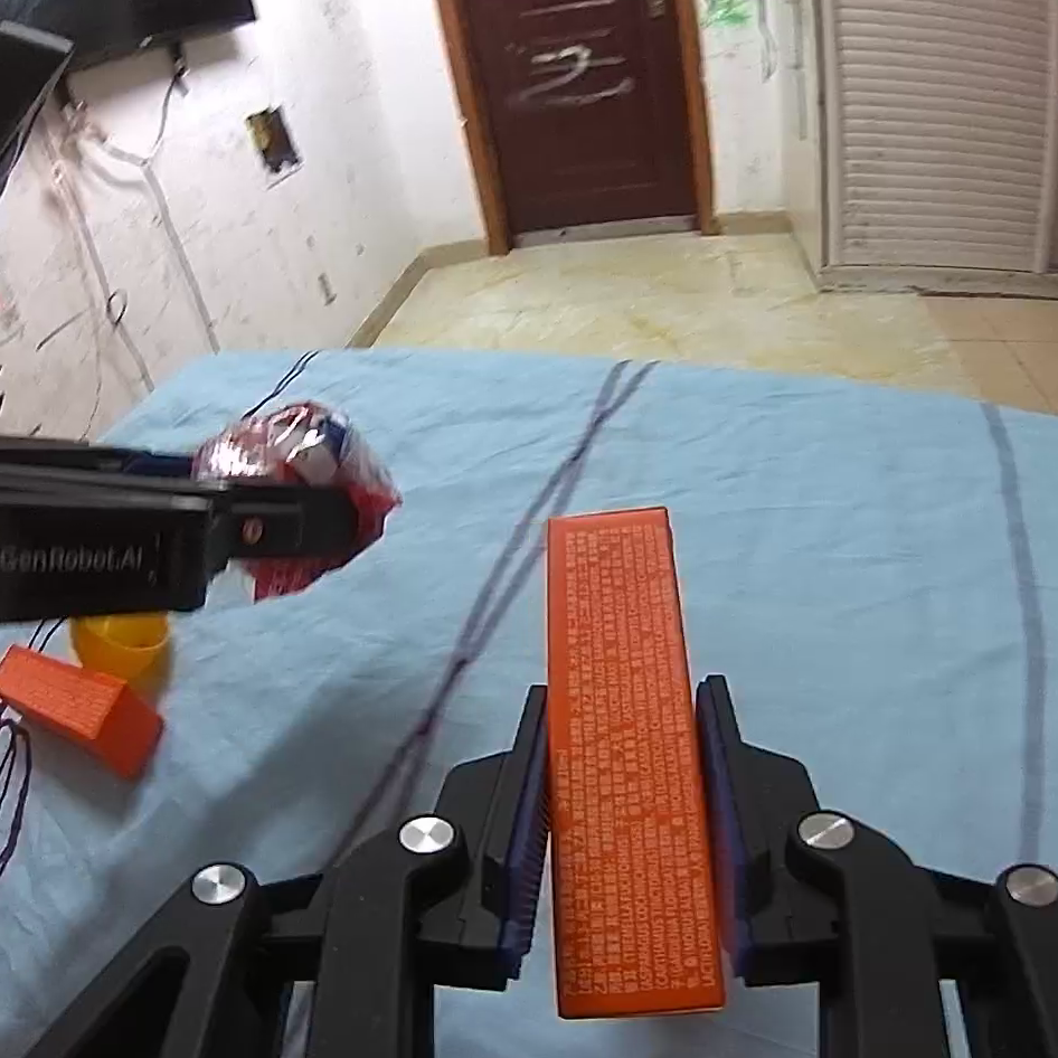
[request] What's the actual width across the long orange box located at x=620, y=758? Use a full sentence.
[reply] From the image, the width of the long orange box located at x=620, y=758 is estimated at 0.023 meters.
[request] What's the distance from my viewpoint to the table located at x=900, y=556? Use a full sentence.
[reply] The distance from the camera to the table located at x=900, y=556 is 0.212 meters.
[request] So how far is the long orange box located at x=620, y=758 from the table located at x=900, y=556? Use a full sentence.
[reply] Taking depth into account, the long orange box located at x=620, y=758 and the table located at x=900, y=556 are 0.147 meters apart.
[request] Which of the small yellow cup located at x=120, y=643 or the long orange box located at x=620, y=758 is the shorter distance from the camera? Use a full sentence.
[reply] Of the long orange box located at x=620, y=758 and the small yellow cup located at x=120, y=643, the one nearer the lens is the long orange box.
